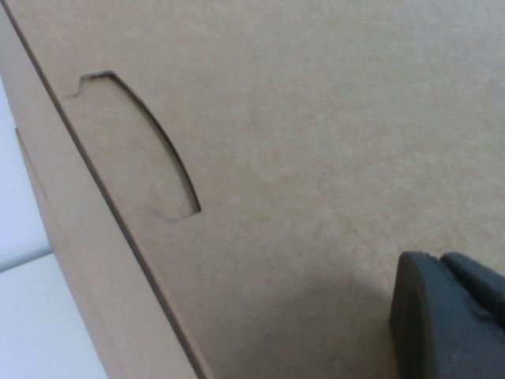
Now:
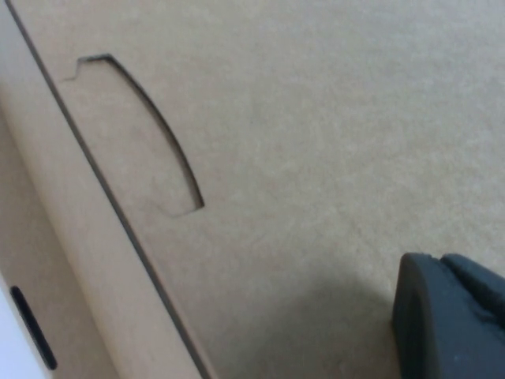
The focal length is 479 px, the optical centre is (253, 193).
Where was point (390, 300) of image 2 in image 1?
moved
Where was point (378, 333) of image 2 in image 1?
moved
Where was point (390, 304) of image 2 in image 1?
moved
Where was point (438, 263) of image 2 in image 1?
on the gripper
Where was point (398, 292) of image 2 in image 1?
on the gripper
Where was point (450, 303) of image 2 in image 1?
on the gripper
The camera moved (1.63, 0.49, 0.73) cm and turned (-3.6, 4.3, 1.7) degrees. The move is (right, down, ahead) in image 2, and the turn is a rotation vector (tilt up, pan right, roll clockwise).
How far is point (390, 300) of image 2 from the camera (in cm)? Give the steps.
Same point in image 1: it moved, so can't triangulate
Depth by eye ≈ 11.6 cm
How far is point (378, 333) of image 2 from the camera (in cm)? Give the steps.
Same point in image 1: it moved, so can't triangulate
Depth by eye ≈ 11.0 cm
